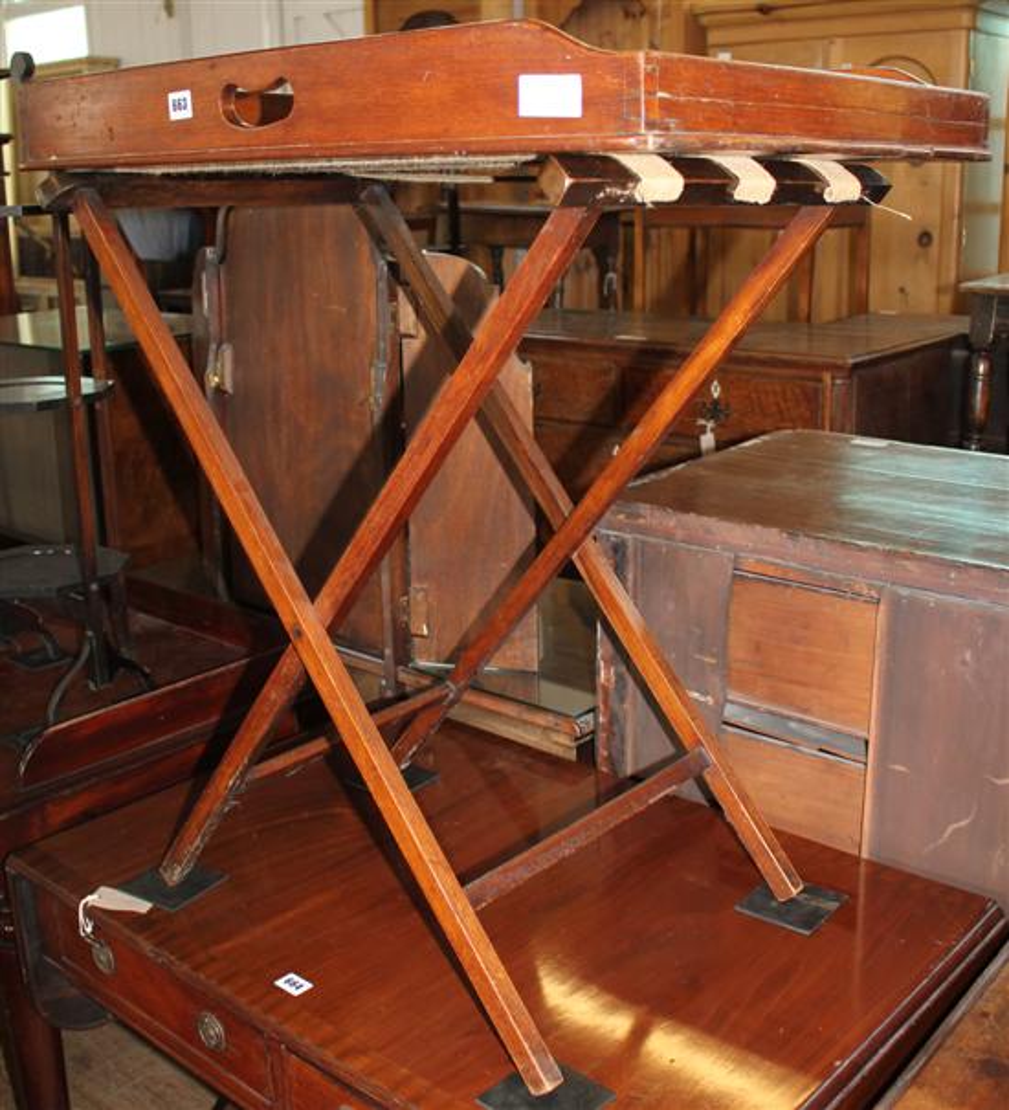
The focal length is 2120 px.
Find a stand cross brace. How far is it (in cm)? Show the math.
Pixel: (353, 571)
Opposite edges: (96, 197), (536, 1092)
Span in pixels = √((536 − 96)² + (1092 − 197)²) = 997 px
Physical span ≈ 80.0 cm
Depth = focal length × physical span ÷ span in pixels = 2120 × 80.0 ÷ 997 = 170.1 cm
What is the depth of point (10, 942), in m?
2.122
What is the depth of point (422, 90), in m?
1.475
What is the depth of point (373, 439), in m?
2.566
